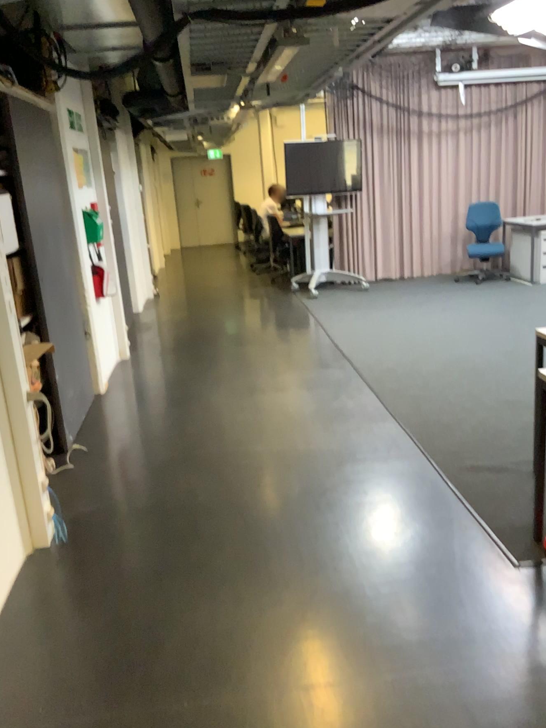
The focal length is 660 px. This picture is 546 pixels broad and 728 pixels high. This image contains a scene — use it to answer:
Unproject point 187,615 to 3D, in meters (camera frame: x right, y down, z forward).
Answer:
(-0.32, 0.93, 2.48)

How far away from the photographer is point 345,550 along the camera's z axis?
2830mm

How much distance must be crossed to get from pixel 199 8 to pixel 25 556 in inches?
90.6

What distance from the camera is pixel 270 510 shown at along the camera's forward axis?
3.21 m

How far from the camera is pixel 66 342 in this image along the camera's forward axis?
13.4 ft

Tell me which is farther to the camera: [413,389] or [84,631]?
[413,389]

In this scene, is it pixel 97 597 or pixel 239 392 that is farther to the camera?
pixel 239 392

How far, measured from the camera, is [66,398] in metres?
4.01

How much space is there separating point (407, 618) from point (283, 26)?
217 cm

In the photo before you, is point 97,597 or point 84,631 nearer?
point 84,631

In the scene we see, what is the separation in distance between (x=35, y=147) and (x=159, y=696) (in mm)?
3240

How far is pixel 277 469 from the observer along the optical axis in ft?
12.0

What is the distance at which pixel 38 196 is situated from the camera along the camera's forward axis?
4.01m

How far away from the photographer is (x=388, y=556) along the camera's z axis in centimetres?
277

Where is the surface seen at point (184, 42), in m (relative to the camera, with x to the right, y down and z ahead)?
(-0.37, -1.35, 2.77)

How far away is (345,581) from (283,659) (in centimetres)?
48

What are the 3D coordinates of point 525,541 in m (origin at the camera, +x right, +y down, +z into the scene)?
(1.06, 0.74, 2.80)

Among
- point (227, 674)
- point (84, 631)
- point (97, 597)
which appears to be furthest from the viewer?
point (97, 597)

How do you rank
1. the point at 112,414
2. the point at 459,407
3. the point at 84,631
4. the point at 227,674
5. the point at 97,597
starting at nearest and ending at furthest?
the point at 227,674, the point at 84,631, the point at 97,597, the point at 459,407, the point at 112,414

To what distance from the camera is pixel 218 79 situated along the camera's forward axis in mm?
3814

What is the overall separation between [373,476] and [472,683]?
1490 mm

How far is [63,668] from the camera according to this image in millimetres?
2263

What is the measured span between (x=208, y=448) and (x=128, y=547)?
1106mm
